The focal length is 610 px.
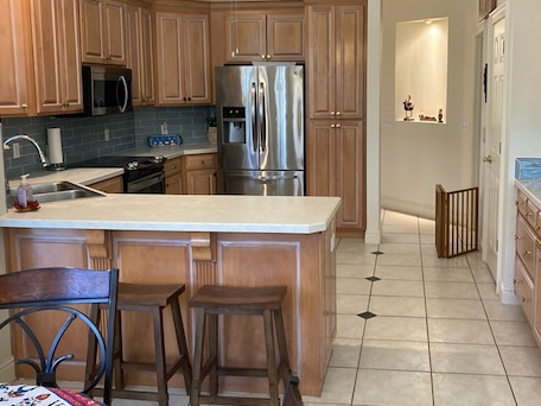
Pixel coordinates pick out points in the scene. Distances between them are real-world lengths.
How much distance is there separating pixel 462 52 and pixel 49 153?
14.3 ft

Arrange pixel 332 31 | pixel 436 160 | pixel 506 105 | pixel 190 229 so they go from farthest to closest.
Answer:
pixel 436 160, pixel 332 31, pixel 506 105, pixel 190 229

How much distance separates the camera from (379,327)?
3.94 m

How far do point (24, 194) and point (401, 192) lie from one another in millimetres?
5159

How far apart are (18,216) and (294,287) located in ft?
4.70

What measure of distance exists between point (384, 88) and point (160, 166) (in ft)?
10.7

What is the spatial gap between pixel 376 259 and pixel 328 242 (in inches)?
94.9

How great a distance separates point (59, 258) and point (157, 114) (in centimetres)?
360

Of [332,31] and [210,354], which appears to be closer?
[210,354]

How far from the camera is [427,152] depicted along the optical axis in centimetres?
711

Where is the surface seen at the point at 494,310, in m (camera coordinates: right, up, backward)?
(1.54, -0.74, -4.16)

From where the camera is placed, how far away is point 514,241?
4.12 metres

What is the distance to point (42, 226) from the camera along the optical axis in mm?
3080

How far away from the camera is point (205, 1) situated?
6243mm

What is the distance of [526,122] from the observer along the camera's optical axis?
394cm

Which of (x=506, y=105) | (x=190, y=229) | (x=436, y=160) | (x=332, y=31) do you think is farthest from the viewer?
(x=436, y=160)

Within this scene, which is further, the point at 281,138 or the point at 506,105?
the point at 281,138

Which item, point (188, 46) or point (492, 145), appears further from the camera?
point (188, 46)

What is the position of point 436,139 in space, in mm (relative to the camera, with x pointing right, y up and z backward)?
(1930, 739, -6990)

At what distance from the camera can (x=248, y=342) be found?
122 inches

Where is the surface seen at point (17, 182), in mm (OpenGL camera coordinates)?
(-1748, 147, -4334)

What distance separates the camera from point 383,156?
25.2ft

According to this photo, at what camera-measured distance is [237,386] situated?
313cm
